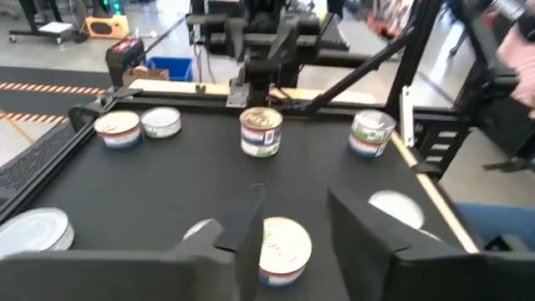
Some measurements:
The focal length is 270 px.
How far to go forward till I'm level with the white-topped tin at pixel 390,201, in centimeters? Round it. 30
Sideways adjustment for the white-topped tin at pixel 390,201, in centimeters? Round it. Use signs: + is right. 19
To point directly at the white-topped tin at pixel 390,201, which way does the arm need to shift in the wrist camera view, upward or downward? down
